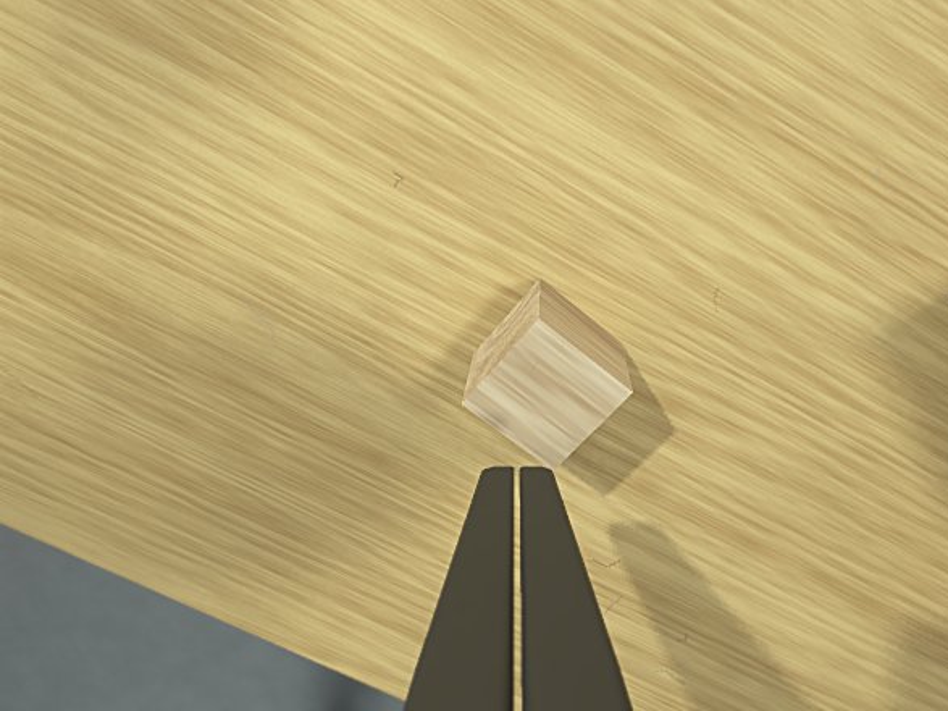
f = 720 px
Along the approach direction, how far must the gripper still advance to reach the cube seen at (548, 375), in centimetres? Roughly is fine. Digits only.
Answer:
3
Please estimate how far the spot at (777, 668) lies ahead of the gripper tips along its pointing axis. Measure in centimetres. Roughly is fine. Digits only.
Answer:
5
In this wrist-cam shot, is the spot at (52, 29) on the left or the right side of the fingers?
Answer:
left
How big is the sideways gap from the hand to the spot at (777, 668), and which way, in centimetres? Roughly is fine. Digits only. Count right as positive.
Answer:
9
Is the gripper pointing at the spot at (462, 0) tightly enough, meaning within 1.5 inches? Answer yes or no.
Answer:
No.
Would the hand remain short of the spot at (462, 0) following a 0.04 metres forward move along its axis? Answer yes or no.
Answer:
Yes.
